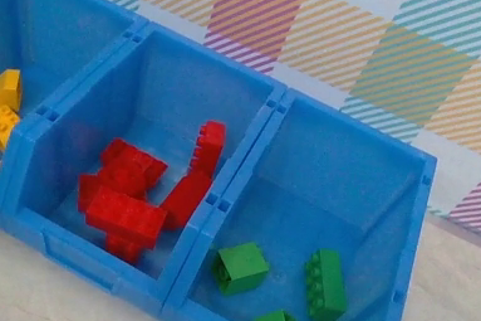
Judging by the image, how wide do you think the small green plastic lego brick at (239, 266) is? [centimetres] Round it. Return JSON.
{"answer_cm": 5}
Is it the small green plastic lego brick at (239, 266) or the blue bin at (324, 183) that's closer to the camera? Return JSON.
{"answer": "small green plastic lego brick"}
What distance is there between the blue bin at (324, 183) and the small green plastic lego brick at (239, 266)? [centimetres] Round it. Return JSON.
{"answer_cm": 15}
